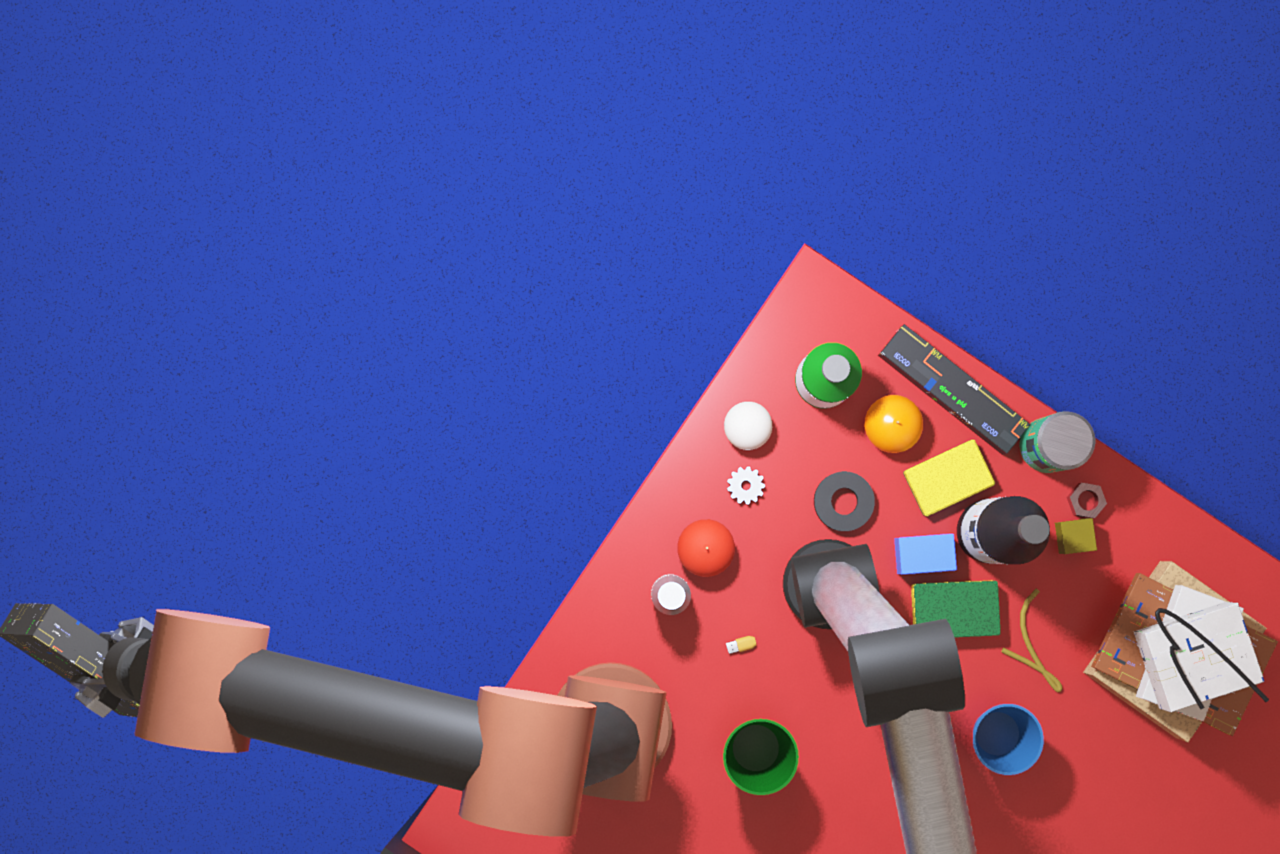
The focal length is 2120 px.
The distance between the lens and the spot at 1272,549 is 318 centimeters.
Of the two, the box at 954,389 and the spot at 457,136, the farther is the spot at 457,136.
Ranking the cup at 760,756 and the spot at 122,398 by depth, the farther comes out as the spot at 122,398.
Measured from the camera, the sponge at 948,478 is 250 centimeters away.
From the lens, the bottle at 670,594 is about 241 centimeters away.
